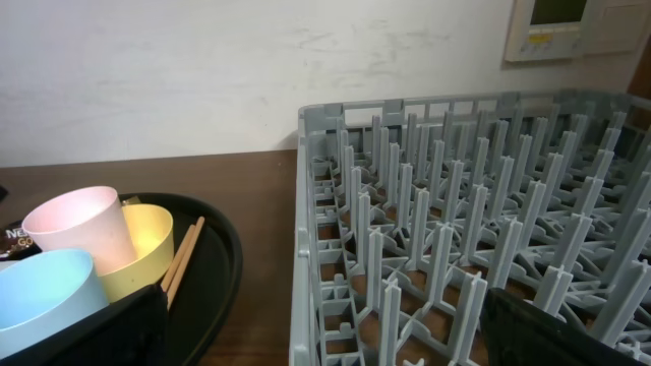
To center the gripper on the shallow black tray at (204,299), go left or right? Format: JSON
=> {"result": "left"}
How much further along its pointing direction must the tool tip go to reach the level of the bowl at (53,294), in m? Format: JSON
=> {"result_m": 0.124}
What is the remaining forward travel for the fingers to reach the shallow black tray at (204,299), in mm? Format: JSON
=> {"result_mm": 166}
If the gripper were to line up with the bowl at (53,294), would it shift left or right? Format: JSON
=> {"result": "left"}
